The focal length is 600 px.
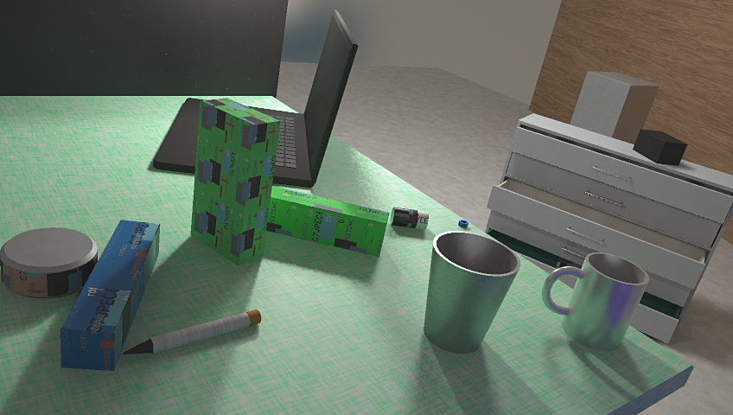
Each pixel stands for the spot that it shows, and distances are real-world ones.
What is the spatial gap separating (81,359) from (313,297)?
0.788 feet

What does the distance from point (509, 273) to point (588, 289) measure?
0.137m

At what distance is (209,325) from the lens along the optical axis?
557 millimetres

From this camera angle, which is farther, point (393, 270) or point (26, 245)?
point (393, 270)

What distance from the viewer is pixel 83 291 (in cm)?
52.5

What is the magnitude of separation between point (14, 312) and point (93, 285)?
8.1cm

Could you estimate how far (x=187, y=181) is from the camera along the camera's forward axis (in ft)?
2.828

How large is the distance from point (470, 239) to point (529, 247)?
2224 millimetres

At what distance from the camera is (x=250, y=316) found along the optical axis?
582mm

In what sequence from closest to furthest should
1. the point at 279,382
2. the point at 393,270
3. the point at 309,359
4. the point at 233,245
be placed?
the point at 279,382 → the point at 309,359 → the point at 233,245 → the point at 393,270

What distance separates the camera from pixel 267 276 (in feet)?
2.221

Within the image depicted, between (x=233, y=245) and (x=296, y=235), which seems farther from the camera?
(x=296, y=235)

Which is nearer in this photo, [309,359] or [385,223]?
[309,359]

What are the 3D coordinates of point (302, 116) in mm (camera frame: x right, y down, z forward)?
(-128, -184, 1215)

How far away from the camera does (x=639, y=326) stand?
2.372 meters

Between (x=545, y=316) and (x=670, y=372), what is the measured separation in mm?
140

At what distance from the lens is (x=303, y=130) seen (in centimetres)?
113.6

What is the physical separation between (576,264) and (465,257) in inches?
84.90

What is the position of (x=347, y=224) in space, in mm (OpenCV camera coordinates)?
(-23, 21, 753)

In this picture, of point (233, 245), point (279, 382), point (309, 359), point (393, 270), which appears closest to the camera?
point (279, 382)

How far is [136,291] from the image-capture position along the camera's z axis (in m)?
0.560

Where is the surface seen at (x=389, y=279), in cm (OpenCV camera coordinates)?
(2.7, 8.6, 71.9)

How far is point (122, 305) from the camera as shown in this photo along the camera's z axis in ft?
1.699
